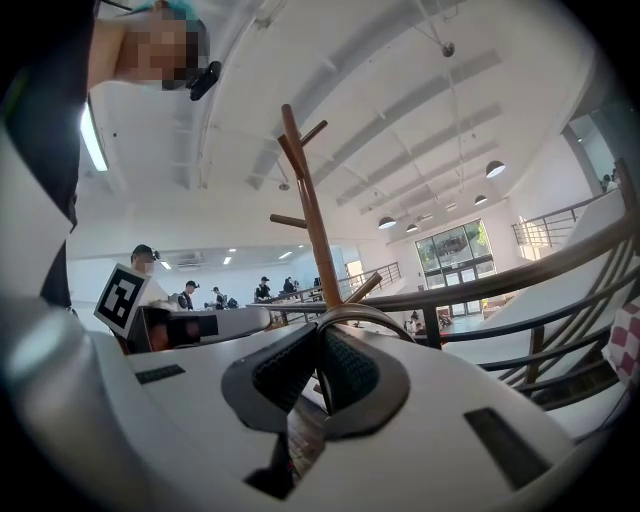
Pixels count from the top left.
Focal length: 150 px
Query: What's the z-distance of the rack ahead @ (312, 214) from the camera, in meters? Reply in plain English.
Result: The rack ahead @ (312, 214) lies at roughly 0.281 m from the camera.
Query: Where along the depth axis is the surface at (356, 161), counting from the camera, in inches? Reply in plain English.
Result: Measured from the camera, the surface at (356, 161) is 132.9 in away.
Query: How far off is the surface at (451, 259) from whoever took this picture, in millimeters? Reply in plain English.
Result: Seen from the camera, the surface at (451, 259) lies at a depth of 4935 mm.
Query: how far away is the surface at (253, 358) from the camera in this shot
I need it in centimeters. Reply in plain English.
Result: Measured from the camera, the surface at (253, 358) is 6.2 cm away.
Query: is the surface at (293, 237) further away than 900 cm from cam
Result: no
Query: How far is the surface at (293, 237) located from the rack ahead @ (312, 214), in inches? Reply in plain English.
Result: As the crow flies, the surface at (293, 237) to the rack ahead @ (312, 214) is 149.4 in.
